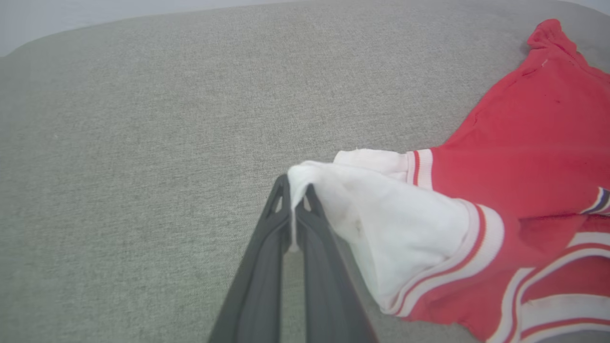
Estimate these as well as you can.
Operator: Let me know the depth of point [330, 273]. Give it in cm. Tell me briefly.
Robot: Point [330, 273] appears at a camera distance of 6 cm.
Operator: Let me know the depth of point [62, 75]. Give it in cm. Tell me briefly.
Robot: Point [62, 75] appears at a camera distance of 24 cm.
Operator: Let me know the depth of point [252, 92]. Give it in cm. Tell me briefly.
Robot: Point [252, 92] appears at a camera distance of 22 cm.
Operator: Let me know the depth of point [180, 198]. Give it in cm. Tell me briefly.
Robot: Point [180, 198] appears at a camera distance of 16 cm.
Operator: Let me know the depth of point [241, 93]. Give it in cm. Tell me briefly.
Robot: Point [241, 93] appears at a camera distance of 22 cm.
